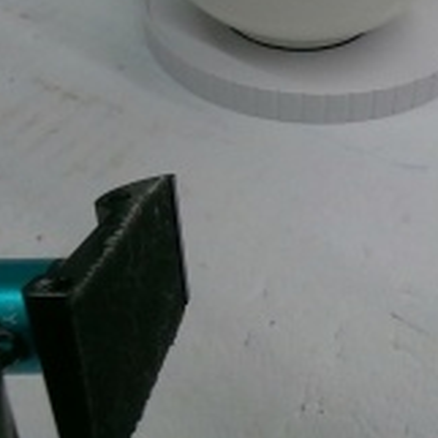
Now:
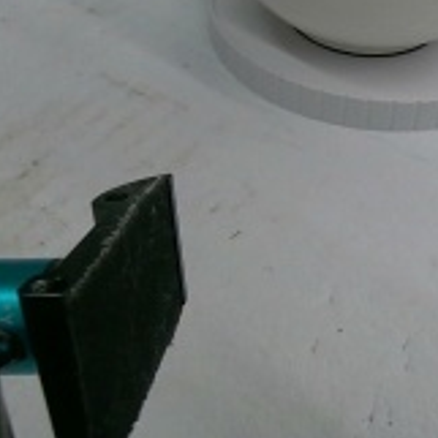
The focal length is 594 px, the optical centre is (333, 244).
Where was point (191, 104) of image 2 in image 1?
[126, 106]
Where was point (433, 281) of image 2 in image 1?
[367, 270]
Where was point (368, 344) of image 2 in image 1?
[301, 335]
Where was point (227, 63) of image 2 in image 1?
[162, 63]
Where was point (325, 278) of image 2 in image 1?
[258, 272]
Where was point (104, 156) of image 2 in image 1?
[37, 161]
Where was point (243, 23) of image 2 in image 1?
[176, 22]
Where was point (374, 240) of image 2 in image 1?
[308, 232]
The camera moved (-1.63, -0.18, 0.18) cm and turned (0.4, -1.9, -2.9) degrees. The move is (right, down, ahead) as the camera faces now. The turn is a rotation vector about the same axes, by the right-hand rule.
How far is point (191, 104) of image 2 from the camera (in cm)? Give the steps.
In image 1: (126, 106)
Lens distortion: small
With the camera's turn undone = (126, 106) rotated by (-0.4, 1.9, 2.9) degrees = (155, 102)
Shift in x = 155 - 191 = -36 px
Pixels from centre = 155 - 333 = -178 px
Depth = (focal length * move right - pixels from centre * move ahead) / shift = (594 * (-1.63) - (-178) * 0.18) / (-36) = (-968.22 - (-32.04)) / (-36) = -936.18 / (-36) = 26.0 cm
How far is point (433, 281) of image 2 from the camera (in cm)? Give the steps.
In image 1: (367, 270)
Lens distortion: small
With the camera's turn undone = (367, 270) rotated by (-0.4, 1.9, 2.9) degrees = (385, 276)
Shift in x = 385 - 433 = -48 px
Pixels from centre = 385 - 333 = 52 px
Depth = (focal length * move right - pixels from centre * move ahead) / shift = (594 * (-1.63) - 52 * 0.18) / (-48) = (-968.22 - 9.36) / (-48) = -977.58 / (-48) = 20.4 cm
